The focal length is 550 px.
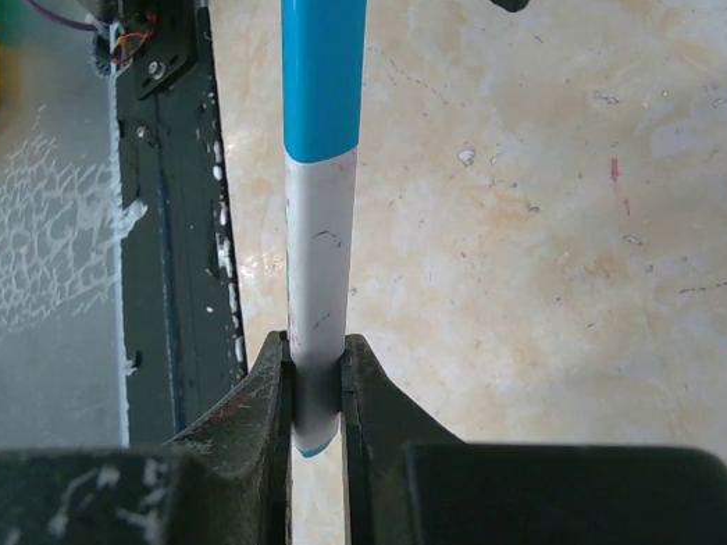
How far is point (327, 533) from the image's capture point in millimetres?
279

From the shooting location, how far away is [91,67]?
50.5 centimetres

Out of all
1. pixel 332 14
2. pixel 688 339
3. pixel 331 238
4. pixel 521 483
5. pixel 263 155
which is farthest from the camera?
pixel 263 155

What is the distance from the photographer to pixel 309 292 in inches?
4.10

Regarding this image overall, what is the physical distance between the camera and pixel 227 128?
37.8cm

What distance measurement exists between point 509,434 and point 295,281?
165 mm

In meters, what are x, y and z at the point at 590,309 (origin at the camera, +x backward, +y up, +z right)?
(-0.223, -0.015, 0.091)

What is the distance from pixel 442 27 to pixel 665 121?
12.4 centimetres

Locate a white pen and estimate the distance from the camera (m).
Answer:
(317, 252), 0.098 m

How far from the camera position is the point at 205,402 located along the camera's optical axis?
34.3 cm

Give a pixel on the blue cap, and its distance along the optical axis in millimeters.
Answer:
[324, 52], 75 millimeters

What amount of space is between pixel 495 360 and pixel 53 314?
1.313 feet

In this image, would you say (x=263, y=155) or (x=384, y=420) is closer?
(x=384, y=420)

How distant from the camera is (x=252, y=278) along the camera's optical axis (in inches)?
13.35

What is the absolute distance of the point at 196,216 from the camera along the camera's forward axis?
1.248ft

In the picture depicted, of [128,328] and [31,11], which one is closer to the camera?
[128,328]

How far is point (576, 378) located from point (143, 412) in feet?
0.942

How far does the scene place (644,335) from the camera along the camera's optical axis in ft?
0.691

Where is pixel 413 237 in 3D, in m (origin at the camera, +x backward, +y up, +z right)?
(-0.276, 0.018, 0.025)
